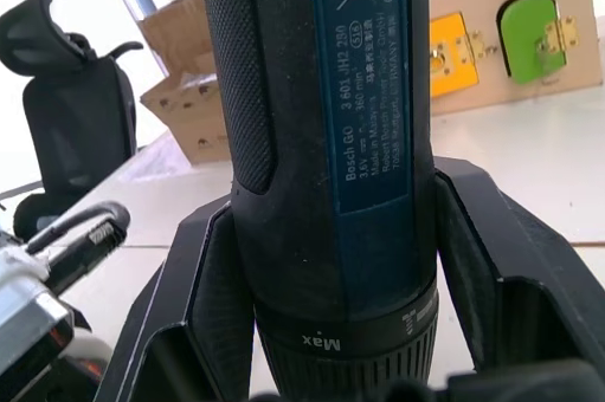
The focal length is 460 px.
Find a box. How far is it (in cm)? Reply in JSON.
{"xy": [185, 99], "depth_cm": 56.3}
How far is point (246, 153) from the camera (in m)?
0.072
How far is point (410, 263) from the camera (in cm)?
7.7
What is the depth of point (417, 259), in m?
0.078
